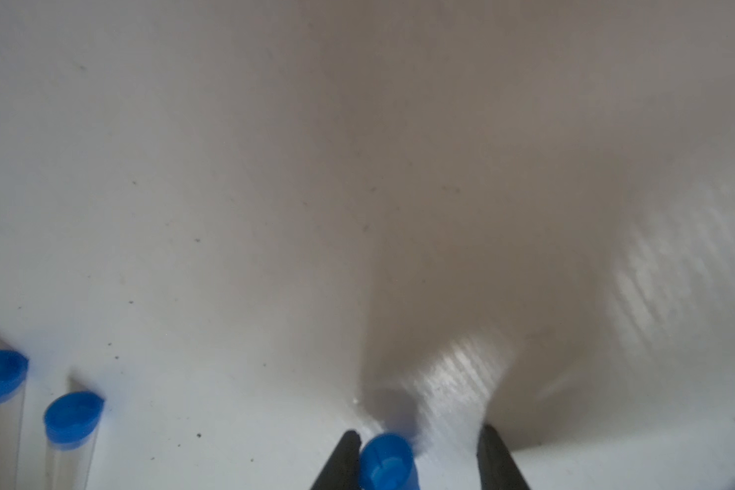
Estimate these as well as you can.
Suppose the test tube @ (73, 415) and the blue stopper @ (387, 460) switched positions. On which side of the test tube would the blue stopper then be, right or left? Left
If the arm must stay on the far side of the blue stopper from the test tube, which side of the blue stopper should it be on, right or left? Right
